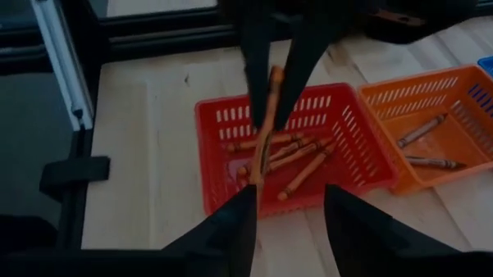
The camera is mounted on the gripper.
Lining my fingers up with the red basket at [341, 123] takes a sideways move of 0.068 m to the right.
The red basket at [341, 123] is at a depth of 0.275 m.
